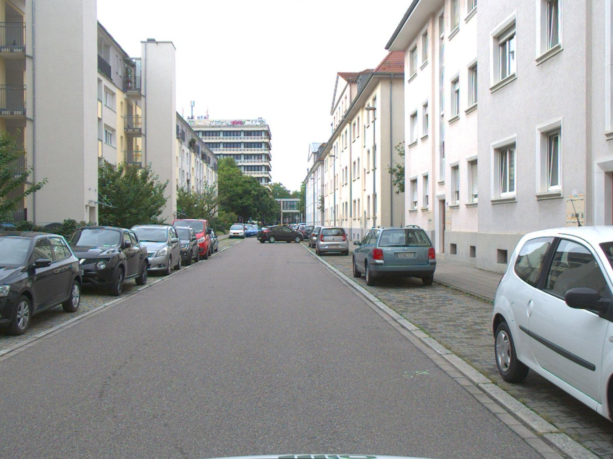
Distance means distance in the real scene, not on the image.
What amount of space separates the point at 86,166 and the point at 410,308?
69.7ft

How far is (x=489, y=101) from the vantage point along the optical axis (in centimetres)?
1820

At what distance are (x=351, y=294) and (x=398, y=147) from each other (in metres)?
25.7

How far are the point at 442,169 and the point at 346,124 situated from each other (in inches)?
1174

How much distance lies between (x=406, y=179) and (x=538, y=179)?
16922 mm

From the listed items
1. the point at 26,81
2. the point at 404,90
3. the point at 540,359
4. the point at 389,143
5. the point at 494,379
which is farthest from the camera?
the point at 389,143

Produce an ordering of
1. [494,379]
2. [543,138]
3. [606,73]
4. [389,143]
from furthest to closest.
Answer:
[389,143], [543,138], [606,73], [494,379]

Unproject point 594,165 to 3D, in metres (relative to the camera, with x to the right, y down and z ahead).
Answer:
(5.81, -1.24, 12.58)

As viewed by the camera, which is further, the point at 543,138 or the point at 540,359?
the point at 543,138

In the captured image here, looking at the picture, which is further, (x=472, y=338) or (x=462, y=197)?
(x=462, y=197)

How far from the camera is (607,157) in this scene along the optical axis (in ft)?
39.4

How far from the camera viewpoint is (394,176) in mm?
38534

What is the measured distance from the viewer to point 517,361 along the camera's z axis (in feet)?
19.7

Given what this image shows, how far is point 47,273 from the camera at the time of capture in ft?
33.7

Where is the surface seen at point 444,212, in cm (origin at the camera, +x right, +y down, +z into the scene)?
(578, -70, 2607)

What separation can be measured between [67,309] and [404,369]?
7.36m

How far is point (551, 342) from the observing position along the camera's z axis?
5272mm

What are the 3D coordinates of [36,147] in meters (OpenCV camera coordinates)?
(-12.33, -3.58, 27.98)

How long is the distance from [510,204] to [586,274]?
11.7 meters

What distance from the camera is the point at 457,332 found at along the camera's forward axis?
894 cm

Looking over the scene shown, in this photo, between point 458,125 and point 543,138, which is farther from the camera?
point 458,125

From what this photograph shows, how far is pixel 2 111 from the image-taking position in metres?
27.9

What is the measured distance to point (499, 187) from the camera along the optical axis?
59.1 feet
